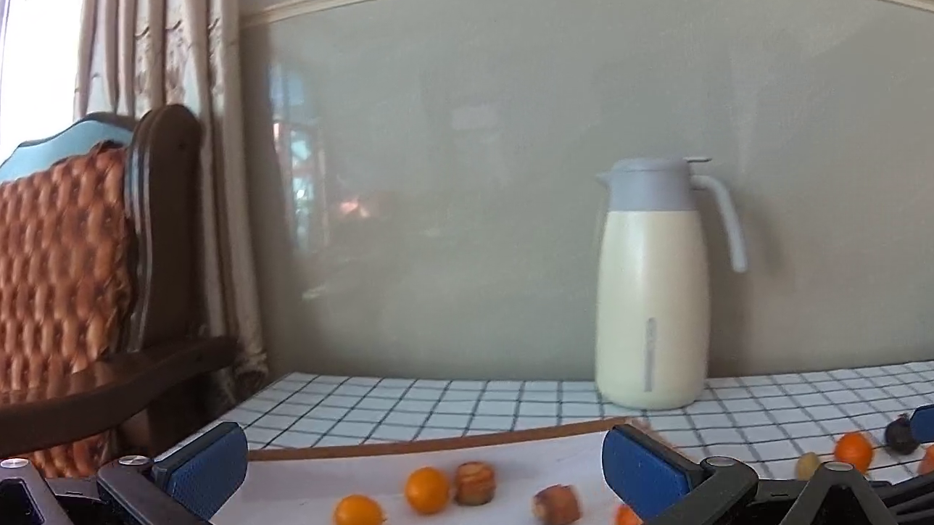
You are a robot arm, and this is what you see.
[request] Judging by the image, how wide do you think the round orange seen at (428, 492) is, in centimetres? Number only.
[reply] 3.3
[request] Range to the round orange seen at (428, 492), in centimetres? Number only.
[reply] 38.5
